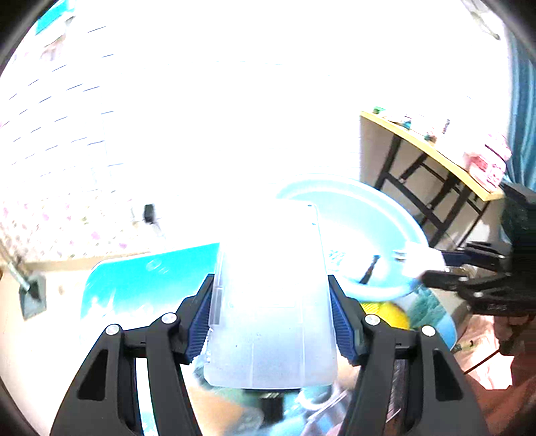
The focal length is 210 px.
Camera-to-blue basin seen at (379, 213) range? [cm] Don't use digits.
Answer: Thirty-four centimetres.
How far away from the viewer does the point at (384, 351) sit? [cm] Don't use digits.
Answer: Five centimetres.
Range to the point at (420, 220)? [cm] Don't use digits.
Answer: One hundred thirty-six centimetres.
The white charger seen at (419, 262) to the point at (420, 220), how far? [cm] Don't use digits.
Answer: One hundred sixty-three centimetres.
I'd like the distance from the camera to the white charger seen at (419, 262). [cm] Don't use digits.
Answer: Sixteen centimetres.
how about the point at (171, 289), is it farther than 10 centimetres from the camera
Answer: Yes.
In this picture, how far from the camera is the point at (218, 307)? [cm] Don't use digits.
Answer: Nine centimetres.
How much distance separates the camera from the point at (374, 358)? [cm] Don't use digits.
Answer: Five centimetres.
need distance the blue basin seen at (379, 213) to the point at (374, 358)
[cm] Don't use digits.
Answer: Thirty-four centimetres.
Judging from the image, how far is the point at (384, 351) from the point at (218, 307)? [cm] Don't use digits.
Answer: Seven centimetres.
